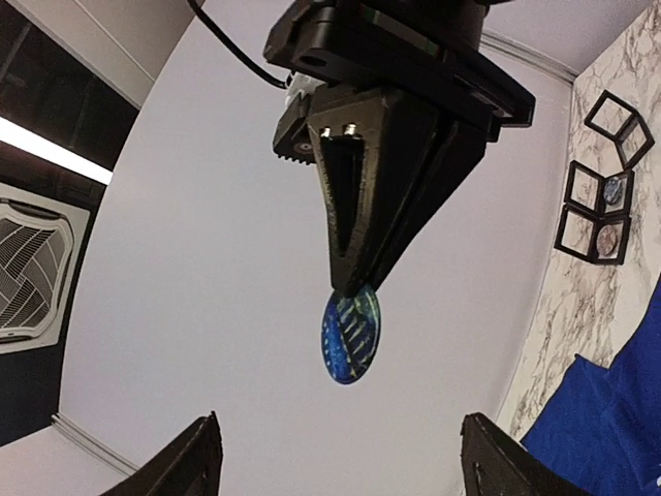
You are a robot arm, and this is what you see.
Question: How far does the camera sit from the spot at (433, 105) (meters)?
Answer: 0.098

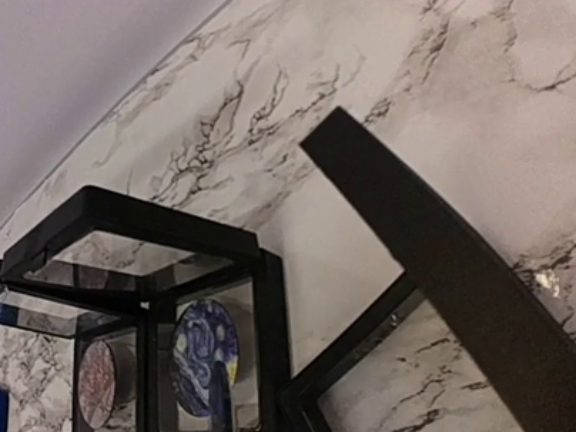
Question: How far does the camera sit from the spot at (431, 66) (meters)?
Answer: 0.160

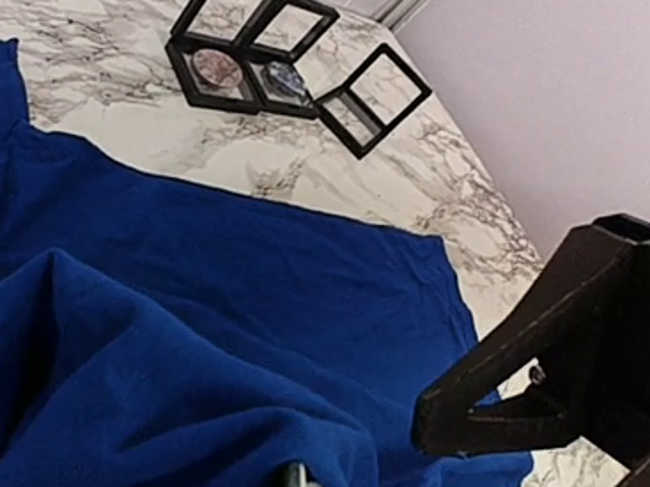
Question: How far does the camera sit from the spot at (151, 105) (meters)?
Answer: 0.406

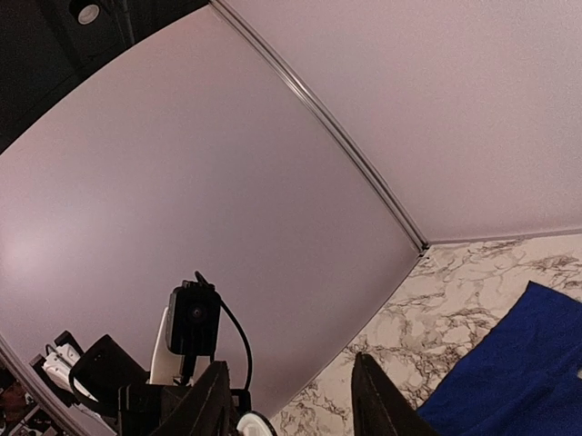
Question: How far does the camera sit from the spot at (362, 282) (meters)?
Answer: 0.794

